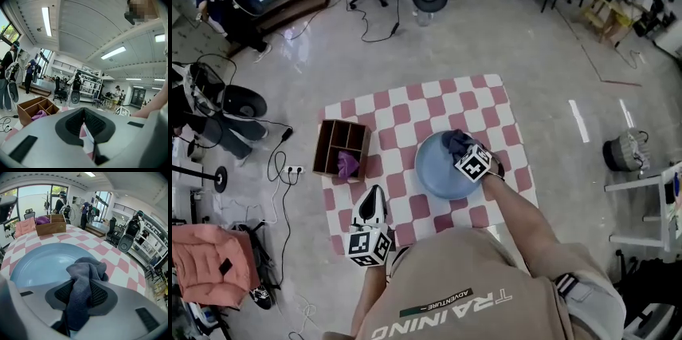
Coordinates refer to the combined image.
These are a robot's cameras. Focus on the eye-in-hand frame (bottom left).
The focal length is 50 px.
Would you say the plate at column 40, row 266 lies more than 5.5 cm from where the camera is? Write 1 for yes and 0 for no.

1

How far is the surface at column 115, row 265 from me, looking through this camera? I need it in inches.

7.3

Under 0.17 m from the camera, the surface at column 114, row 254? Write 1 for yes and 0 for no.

0

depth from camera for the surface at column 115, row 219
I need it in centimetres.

155.6

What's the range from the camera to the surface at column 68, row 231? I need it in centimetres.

33.3

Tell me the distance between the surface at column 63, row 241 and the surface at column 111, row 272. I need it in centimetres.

25.1

